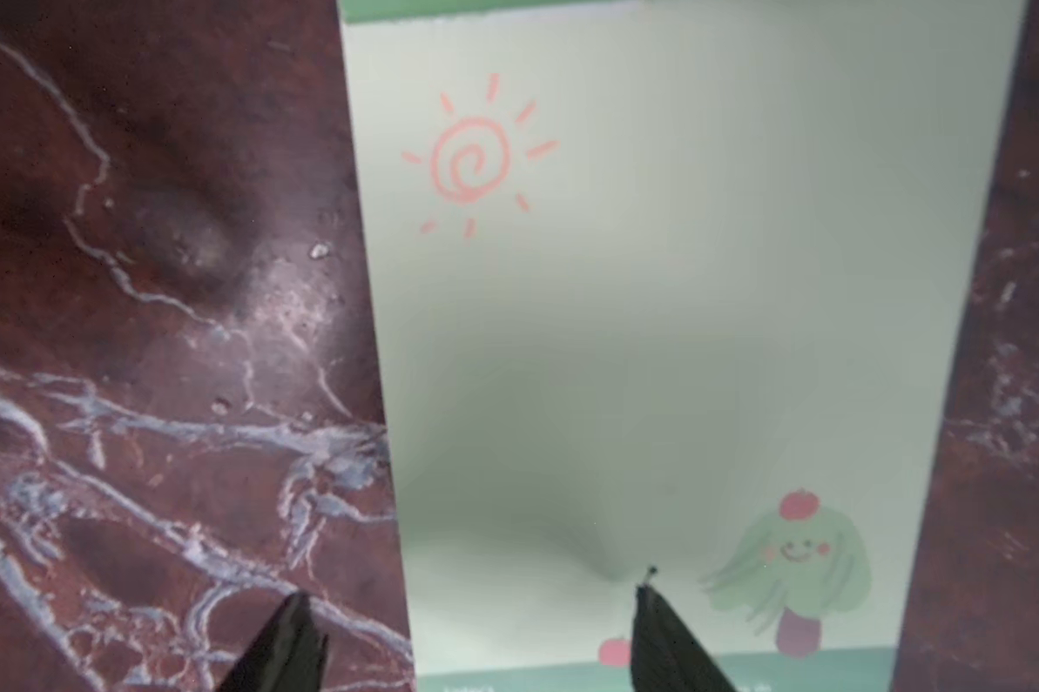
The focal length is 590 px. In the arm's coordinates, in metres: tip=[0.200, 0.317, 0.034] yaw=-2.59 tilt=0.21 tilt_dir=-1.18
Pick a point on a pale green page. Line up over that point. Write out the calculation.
Pale green page: pixel (667, 326)
Going straight down, the gripper lands at: (472, 576)
Error right in the image ≈ 0.029 m
Error up in the image ≈ 0.044 m
Image right, in the arm's axes = (cos(yaw), sin(yaw)) = (cos(-2.59), sin(-2.59)) = (-0.852, -0.524)
Image up, in the arm's axes = (-sin(yaw), cos(yaw)) = (0.524, -0.852)
Move = error right · image right + error up · image up = 0.029 · (-0.852, -0.524) + 0.044 · (0.524, -0.852) = (-0.002, -0.053) m
Goal = tip + move = (0.200, 0.317) + (-0.002, -0.053) = (0.198, 0.264) m
Length of the move = √((-0.002)² + (-0.053)²) = 0.053 m
Lined up to begin with (within 0.02 m)? 0.053 ≥ 0.02, so no
